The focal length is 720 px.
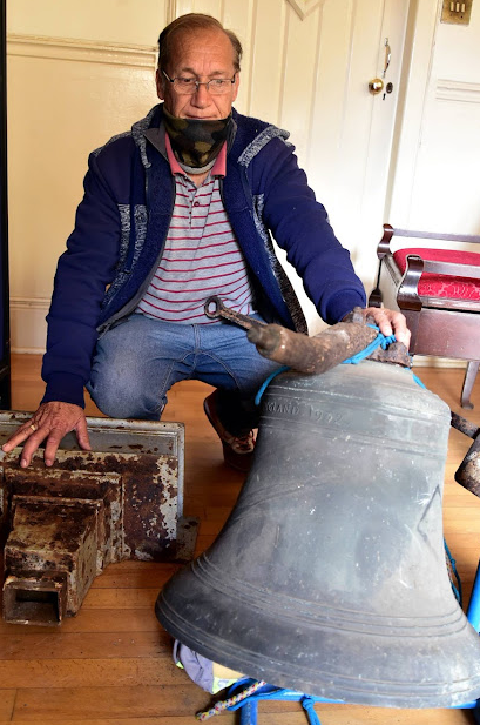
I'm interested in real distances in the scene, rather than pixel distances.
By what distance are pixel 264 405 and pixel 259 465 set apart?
70 mm

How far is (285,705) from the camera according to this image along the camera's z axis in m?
1.18

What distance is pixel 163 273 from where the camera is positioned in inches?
66.1

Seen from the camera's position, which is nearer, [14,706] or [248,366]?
[14,706]

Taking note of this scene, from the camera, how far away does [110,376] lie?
1668 millimetres

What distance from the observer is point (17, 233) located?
3033 mm

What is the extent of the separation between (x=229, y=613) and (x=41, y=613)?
700 millimetres

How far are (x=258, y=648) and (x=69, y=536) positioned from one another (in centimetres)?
69

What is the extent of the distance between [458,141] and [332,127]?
0.55m

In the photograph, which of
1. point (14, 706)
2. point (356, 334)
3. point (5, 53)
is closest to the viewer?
point (356, 334)

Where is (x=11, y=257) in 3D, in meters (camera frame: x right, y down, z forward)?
(-0.97, -0.44, 3.05)

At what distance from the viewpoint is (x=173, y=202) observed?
1.59 m

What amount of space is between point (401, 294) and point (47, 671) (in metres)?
1.20

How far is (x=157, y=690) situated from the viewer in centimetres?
118

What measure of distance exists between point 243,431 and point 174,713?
3.10 ft

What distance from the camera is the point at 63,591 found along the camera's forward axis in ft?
4.06

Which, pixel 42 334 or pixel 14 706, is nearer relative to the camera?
pixel 14 706

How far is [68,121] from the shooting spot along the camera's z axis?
9.55 ft

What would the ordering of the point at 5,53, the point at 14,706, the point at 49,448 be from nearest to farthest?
the point at 14,706 → the point at 49,448 → the point at 5,53

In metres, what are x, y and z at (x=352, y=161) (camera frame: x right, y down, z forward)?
(0.49, -0.88, 3.18)

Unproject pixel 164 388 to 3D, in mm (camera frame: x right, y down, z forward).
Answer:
(-182, 63, 1746)

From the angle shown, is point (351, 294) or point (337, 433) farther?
point (351, 294)

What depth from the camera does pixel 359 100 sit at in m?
3.12
